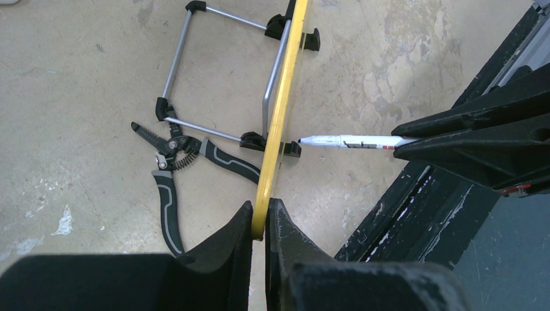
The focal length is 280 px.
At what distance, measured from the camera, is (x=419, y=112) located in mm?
413

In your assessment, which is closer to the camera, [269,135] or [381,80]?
[269,135]

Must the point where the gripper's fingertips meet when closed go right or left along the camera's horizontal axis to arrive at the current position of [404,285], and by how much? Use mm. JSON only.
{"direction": "right", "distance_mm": 22}

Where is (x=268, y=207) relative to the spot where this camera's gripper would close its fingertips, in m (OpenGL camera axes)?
(0.003, 0.003, 0.026)

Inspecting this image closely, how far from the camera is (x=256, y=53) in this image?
355 mm

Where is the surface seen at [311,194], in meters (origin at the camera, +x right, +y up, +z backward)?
(0.041, -0.046, -0.353)

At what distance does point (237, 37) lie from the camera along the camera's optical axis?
1.149 feet

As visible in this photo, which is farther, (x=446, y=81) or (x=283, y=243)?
(x=446, y=81)

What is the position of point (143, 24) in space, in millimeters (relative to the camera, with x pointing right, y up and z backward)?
(-158, 155, -321)

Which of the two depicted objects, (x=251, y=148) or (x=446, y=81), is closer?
(x=251, y=148)

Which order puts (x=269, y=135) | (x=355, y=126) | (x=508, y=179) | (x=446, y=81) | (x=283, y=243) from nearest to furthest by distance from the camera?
(x=283, y=243) → (x=269, y=135) → (x=508, y=179) → (x=355, y=126) → (x=446, y=81)

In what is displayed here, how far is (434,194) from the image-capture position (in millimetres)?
399

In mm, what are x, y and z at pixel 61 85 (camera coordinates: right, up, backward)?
(-231, 77, -292)

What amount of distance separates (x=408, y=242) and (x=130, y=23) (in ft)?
1.457

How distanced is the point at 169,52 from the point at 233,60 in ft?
0.244

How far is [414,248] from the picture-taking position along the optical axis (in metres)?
0.376

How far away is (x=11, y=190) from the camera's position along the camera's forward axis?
0.885ft

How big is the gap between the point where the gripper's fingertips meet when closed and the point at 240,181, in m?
0.187

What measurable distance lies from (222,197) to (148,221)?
0.267 feet

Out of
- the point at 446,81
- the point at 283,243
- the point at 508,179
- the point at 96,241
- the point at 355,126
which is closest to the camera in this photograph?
the point at 283,243

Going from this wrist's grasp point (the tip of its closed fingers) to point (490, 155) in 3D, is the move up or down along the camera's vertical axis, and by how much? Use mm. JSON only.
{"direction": "up", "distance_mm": 26}

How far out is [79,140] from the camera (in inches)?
11.42

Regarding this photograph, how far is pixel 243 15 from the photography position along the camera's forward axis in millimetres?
356

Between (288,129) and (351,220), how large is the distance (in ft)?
0.475

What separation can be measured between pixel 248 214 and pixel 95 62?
0.963 feet

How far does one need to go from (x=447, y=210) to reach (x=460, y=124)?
257 millimetres

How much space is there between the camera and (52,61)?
0.292 meters
